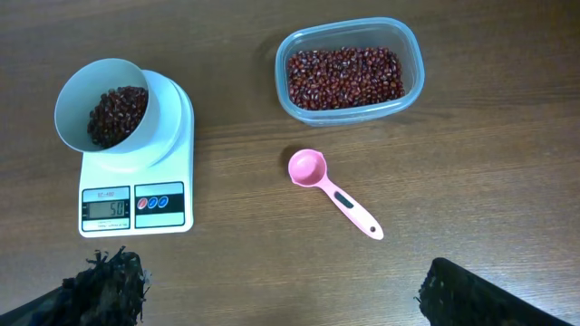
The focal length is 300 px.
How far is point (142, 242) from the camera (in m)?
0.383
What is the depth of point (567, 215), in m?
0.333
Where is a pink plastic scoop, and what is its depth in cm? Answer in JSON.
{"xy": [306, 166], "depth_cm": 37.6}
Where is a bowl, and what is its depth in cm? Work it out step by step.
Pixel: (375, 32)
Opposite edges: (275, 84), (421, 60)
Span in the image = √((421 - 275)² + (84 - 60)²) = 148 px
Physical span ≈ 16.3 cm
Distance from the camera = focal length × physical span / span in the image = 300 × 16.3 / 148 = 33.0 cm
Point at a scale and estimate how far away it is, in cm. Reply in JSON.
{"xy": [136, 186], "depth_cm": 38.0}
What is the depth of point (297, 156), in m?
0.365
